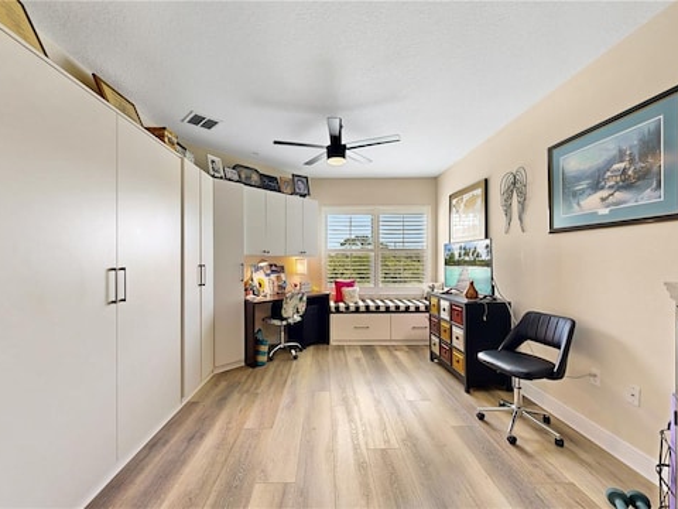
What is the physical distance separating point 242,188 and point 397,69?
85.4 inches

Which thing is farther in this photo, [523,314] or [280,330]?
[280,330]

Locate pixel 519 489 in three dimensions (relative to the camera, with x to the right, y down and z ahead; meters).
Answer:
(0.96, 1.27, 1.71)

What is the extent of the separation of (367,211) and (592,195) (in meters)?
3.21

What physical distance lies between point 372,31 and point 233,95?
4.06ft

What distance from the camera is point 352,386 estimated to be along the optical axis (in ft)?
9.93

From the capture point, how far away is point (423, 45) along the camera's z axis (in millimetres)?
1908

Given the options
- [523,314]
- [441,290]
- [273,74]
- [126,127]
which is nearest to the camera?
[126,127]

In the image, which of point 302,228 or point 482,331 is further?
point 302,228

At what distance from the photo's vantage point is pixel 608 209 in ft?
6.67

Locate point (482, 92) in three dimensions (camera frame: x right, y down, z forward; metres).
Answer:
(1.12, -1.27, 2.48)

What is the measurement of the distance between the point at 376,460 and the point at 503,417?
3.87 ft

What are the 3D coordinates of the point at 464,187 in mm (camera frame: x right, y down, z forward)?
(1600, -870, 4081)

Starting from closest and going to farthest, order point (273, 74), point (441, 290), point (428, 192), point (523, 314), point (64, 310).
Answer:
point (64, 310), point (273, 74), point (523, 314), point (441, 290), point (428, 192)

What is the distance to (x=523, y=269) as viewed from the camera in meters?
2.90

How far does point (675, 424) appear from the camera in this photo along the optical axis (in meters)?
1.28

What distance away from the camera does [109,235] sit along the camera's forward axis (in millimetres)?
1656

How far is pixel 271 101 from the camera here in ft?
8.38

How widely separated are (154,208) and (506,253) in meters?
3.17

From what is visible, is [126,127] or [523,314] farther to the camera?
[523,314]

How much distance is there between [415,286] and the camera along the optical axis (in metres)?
5.13

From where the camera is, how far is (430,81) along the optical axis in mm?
2303

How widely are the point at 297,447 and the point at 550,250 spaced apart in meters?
2.42
